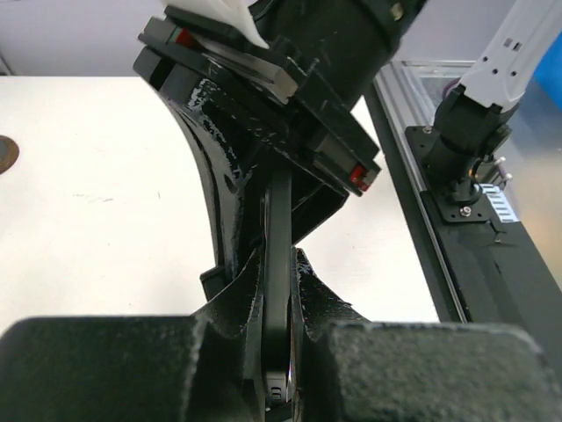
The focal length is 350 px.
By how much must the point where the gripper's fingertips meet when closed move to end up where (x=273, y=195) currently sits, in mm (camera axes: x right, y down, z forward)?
(-2, -25, -27)

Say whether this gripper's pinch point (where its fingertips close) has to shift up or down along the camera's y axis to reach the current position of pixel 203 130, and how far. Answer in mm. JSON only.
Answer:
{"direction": "up", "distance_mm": 47}

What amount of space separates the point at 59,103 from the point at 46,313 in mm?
367

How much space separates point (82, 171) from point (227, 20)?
0.47 meters

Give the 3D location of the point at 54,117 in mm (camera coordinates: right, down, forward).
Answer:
(-368, -159, 548)

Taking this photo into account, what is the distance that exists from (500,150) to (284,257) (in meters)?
0.59

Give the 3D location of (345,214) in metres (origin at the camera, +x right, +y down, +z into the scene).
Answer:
(0.086, -0.004, 0.473)

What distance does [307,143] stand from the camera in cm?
13.1

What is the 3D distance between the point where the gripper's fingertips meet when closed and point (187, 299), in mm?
279

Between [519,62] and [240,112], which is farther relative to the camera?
[519,62]

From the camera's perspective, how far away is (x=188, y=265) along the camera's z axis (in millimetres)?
417

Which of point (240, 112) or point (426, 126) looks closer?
point (240, 112)

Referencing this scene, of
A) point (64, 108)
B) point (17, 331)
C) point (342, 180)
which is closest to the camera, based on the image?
point (17, 331)

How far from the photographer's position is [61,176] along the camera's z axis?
1.583 feet

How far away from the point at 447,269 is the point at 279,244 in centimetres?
39.4

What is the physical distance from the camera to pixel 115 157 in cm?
50.6

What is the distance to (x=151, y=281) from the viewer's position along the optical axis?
404mm

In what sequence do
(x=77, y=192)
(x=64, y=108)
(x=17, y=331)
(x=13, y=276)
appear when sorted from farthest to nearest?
(x=64, y=108)
(x=77, y=192)
(x=13, y=276)
(x=17, y=331)

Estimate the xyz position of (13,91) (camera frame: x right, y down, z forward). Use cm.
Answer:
(-45.5, -21.1, 57.7)

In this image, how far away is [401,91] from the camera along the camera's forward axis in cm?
63.1

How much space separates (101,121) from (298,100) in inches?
21.08

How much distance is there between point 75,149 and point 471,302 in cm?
58.3

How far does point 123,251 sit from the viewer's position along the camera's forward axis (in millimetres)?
424

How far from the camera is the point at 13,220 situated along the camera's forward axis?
440 millimetres

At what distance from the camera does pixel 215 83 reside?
10.5 centimetres

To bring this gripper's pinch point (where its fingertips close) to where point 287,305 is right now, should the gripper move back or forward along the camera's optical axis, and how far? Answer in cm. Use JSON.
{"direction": "back", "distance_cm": 5.2}

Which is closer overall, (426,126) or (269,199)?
(269,199)
